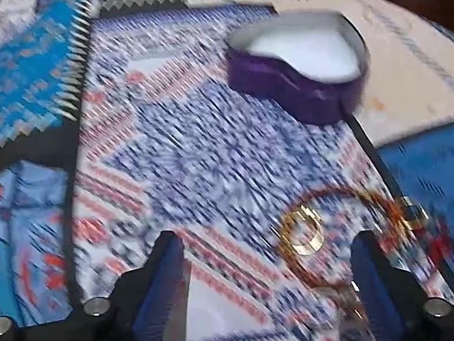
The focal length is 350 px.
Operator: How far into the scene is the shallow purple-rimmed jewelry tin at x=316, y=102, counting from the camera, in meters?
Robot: 0.209 m
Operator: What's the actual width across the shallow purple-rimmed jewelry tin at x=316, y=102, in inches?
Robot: 3.6 in
